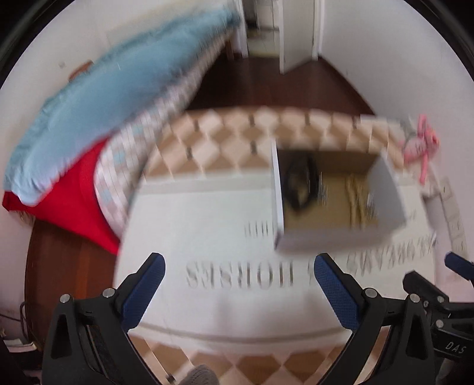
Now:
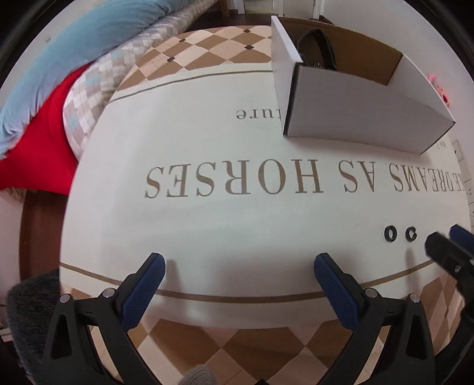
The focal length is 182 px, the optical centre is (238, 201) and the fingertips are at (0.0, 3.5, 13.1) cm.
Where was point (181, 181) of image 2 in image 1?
[210, 276]
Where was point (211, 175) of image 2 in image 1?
[229, 273]
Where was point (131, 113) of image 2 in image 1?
[162, 212]
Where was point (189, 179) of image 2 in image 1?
[215, 274]
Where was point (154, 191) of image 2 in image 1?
[194, 282]
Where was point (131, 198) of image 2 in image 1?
[177, 283]
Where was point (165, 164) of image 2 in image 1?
[198, 259]
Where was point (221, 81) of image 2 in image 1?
[232, 194]
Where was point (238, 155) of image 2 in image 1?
[245, 259]
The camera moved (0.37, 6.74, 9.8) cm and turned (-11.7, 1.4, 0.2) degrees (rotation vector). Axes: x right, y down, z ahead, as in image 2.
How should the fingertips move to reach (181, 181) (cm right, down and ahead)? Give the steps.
Match in image 1: (210, 276)
Lens distortion: too large to triangulate
Depth ≈ 13.8 cm
Right of the camera ≈ -4.5 cm
Down from the camera ≈ -1.6 cm
From the fingertips = (right, down, depth) − fingertips = (-4.5, -1.6, 13.8) − (0.0, 3.5, 13.1) = (-4.5, -5.1, 0.7) cm
If I closed now, would that point be between the fingertips? no
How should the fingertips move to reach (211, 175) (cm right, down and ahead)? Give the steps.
Match in image 1: (229, 273)
Lens distortion: too large to triangulate
Depth ≈ 13.7 cm
Right of the camera = (x − centre x) × depth / focal length = (211 − 238) × 13.7 / 182 = -2.0 cm
Down from the camera = (y − centre y) × depth / focal length = (175 − 201) × 13.7 / 182 = -2.0 cm
From the fingertips = (right, down, depth) − fingertips = (-2.0, -2.0, 13.7) − (0.0, 3.5, 13.1) = (-2.0, -5.5, 0.6) cm
If I closed now, would that point be between the fingertips? no
